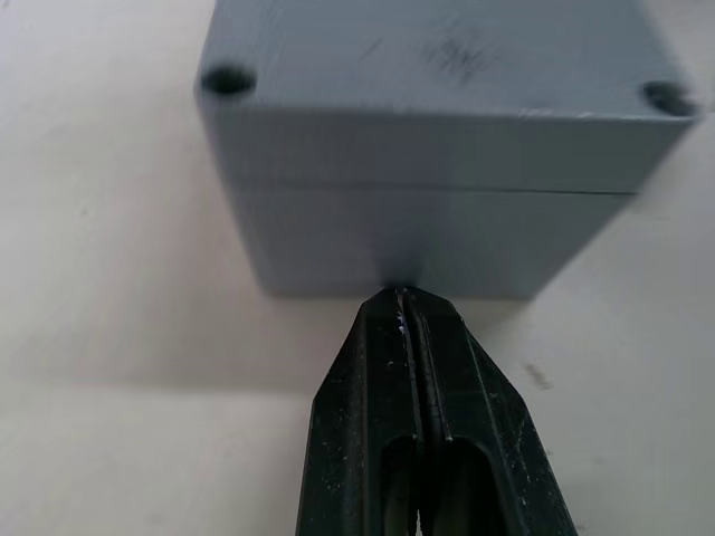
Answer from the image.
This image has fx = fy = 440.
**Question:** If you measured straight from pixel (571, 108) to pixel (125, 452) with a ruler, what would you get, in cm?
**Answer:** 10.3

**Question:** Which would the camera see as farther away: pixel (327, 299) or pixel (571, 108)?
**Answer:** pixel (327, 299)

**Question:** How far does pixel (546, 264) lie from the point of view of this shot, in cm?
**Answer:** 9.3

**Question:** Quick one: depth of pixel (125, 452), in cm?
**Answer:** 9.0

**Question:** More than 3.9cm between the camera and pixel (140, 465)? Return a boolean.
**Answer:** true

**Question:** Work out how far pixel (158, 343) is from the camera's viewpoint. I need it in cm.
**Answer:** 10.1

